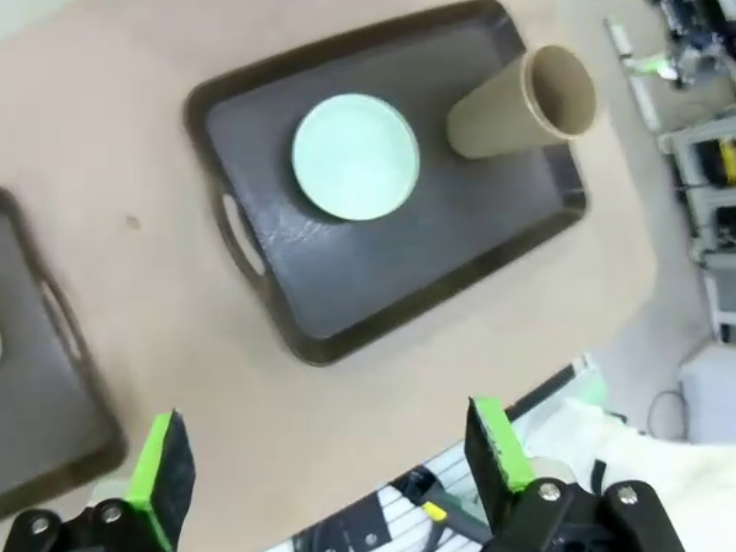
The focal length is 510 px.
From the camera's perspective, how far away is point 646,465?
550 mm

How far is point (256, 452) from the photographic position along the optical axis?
48.0 cm

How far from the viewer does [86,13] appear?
408 mm

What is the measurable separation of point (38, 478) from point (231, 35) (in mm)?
482

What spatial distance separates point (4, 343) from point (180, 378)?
0.585ft

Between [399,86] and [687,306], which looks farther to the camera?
[687,306]

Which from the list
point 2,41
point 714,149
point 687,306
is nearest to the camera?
point 2,41

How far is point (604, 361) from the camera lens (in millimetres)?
1767

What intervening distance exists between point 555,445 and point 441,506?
0.191 metres

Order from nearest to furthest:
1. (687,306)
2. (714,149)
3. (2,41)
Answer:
(2,41)
(714,149)
(687,306)

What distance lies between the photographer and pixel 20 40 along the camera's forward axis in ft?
1.267

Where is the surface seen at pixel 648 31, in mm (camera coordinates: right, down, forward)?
(1235, -1069, 1828)

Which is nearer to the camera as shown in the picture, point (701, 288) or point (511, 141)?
point (511, 141)

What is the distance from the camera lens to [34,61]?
1.291 feet

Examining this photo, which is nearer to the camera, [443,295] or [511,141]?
[511,141]

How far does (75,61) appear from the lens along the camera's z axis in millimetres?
408

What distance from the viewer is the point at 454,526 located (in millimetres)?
674

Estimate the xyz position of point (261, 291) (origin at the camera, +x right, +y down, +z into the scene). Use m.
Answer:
(-0.095, 0.014, 0.453)

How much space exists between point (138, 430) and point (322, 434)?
0.184 meters

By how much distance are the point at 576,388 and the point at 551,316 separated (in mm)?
254

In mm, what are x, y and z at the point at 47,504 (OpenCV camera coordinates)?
(-324, 233, 408)

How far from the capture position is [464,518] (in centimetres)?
67.6

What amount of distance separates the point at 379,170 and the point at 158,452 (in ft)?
1.227
